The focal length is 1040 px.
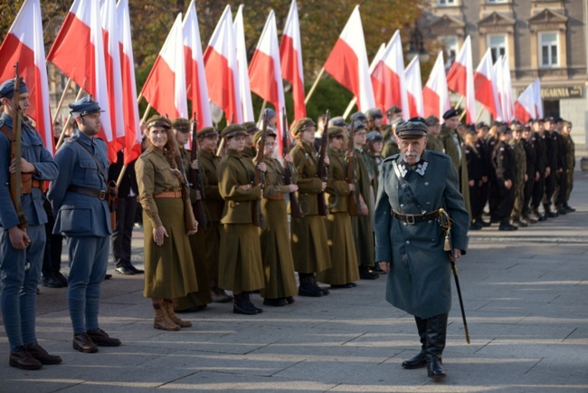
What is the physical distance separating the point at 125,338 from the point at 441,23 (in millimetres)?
57511

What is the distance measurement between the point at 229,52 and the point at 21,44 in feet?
15.4

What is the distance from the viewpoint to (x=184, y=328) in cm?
954

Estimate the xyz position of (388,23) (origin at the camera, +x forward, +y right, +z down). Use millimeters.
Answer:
(35969, 3267, -5955)

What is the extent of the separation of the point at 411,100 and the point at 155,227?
1245 cm

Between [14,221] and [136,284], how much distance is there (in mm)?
4927

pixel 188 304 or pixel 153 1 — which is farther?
pixel 153 1

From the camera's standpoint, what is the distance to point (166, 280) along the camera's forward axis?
9.30m

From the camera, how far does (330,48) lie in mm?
33156

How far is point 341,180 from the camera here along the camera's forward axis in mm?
12359

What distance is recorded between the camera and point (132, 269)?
1342cm

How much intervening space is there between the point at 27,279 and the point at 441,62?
583 inches

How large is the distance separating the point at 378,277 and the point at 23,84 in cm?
636

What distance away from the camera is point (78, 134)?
28.0 ft

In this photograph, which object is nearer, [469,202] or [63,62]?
[63,62]

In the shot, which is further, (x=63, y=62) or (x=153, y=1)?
(x=153, y=1)

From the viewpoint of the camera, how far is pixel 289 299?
1095 cm

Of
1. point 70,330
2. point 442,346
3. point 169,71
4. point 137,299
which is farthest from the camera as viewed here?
point 169,71

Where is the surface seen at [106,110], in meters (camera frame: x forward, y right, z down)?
(11.16, -2.01, -0.92)

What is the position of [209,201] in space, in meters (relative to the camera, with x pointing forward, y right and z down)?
(10.98, -0.89, 0.05)

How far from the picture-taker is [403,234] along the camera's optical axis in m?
7.71

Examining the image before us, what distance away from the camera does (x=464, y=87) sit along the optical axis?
2314 cm

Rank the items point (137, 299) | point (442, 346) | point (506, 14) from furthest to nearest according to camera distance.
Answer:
point (506, 14), point (137, 299), point (442, 346)
